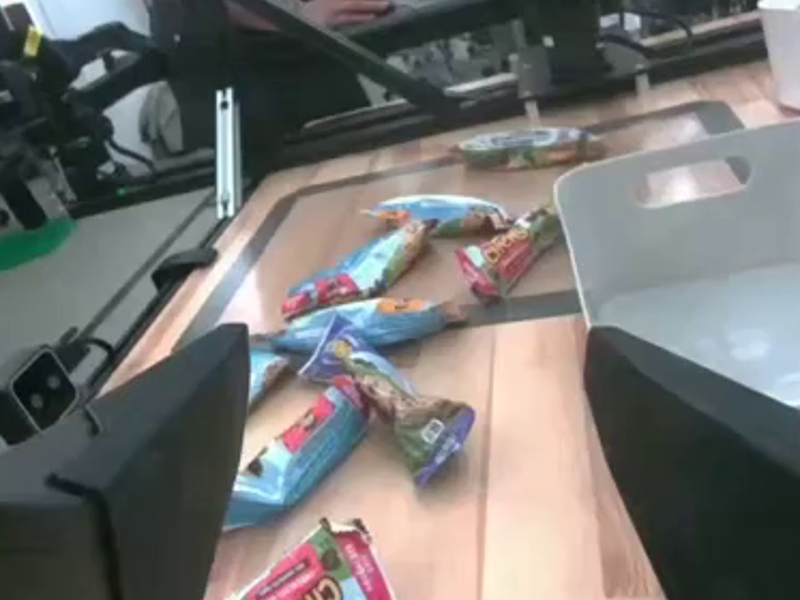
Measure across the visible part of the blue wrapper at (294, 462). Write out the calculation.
True size ≈ 2.9 cm
Endpoints: (273, 439), (315, 485)
Size in the image = √((315 − 273)² + (485 − 439)²) = 62 px
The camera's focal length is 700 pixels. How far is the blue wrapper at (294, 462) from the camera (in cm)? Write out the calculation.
Distance from the camera = focal length × true size / size in the image = 700 × 2.9 / 62 = 32.7 cm
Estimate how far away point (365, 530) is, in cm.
27.3
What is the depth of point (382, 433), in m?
0.35
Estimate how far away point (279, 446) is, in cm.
32.8
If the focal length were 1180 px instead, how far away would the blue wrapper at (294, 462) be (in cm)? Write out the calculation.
Distance from the camera = focal length × true size / size in the image = 1180 × 2.9 / 62 = 55.2 cm
